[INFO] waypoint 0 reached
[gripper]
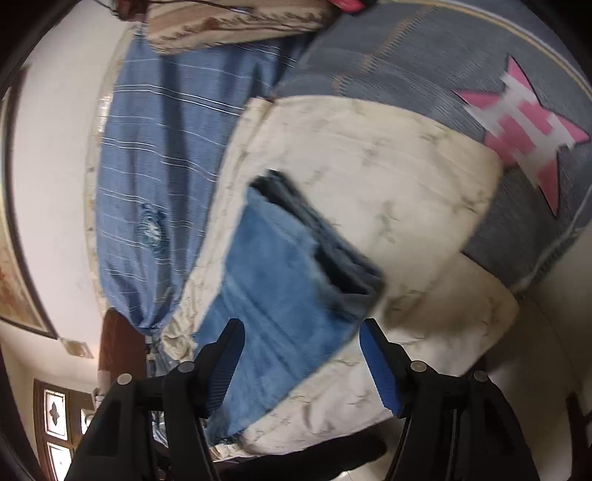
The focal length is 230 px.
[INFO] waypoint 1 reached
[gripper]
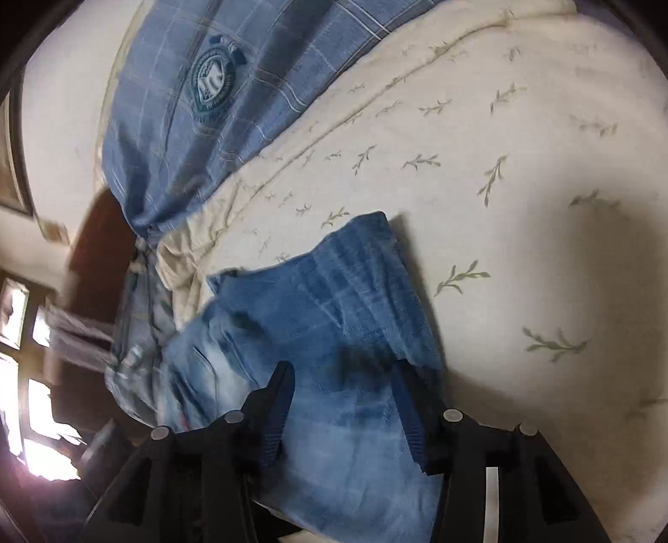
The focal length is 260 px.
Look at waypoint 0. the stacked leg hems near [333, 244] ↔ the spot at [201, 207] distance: 0.454 m
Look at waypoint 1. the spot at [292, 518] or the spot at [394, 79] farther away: The spot at [394, 79]
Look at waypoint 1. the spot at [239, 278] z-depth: 0.231 m
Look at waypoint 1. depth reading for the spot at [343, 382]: 0.125 m
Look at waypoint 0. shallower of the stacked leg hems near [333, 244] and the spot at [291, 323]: The stacked leg hems near [333, 244]
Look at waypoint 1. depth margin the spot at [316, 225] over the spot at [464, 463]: 0.154 m
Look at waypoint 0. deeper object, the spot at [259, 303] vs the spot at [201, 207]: The spot at [201, 207]
